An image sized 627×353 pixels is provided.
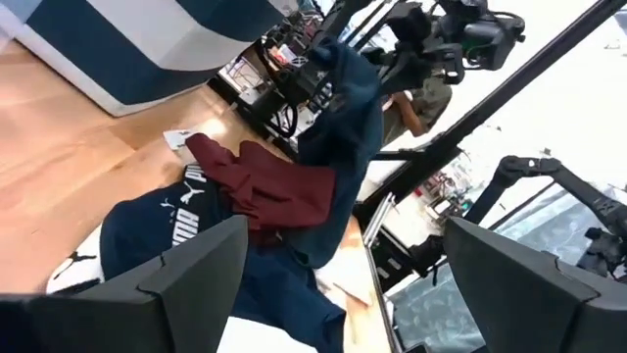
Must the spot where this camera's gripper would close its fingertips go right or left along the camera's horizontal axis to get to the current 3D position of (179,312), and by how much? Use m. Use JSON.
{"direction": "left", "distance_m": 0.038}

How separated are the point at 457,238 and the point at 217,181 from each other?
0.369 m

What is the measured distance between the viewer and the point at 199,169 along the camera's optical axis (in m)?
0.427

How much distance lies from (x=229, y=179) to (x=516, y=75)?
73.0 cm

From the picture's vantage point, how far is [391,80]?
1.564 ft

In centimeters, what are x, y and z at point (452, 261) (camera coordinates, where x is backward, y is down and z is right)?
(-9.9, 2.6, 4.3)

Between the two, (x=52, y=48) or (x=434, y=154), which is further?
(x=434, y=154)

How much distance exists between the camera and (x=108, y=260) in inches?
8.47

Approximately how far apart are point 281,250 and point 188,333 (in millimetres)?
362

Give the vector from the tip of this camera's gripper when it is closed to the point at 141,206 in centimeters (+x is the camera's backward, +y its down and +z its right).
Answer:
(-18.2, 0.6, -17.1)

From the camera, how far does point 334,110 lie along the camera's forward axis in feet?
1.349

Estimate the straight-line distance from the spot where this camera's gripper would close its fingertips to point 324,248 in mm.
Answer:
336

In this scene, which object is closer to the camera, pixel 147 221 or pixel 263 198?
pixel 147 221

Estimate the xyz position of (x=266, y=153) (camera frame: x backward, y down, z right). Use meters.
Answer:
(-0.480, -0.039, -0.074)

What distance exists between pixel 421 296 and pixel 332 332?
11.674ft

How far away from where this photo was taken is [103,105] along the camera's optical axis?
381mm

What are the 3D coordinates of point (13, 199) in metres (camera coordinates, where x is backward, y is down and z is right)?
(-0.219, 0.014, -0.211)

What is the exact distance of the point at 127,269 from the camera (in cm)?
22.3

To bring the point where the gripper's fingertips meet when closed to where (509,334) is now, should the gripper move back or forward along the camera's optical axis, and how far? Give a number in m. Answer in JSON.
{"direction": "back", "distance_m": 0.035}

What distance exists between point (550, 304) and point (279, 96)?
0.740 metres

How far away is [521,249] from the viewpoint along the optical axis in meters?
0.079

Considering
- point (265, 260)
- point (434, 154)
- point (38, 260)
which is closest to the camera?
point (38, 260)

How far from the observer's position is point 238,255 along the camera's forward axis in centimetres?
9.9

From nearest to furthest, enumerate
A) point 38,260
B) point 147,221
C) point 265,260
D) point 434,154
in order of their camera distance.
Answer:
point 38,260 < point 147,221 < point 265,260 < point 434,154

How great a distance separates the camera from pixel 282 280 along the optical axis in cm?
34.4

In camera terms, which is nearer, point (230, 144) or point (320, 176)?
point (320, 176)

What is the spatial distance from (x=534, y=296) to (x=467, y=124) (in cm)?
82.8
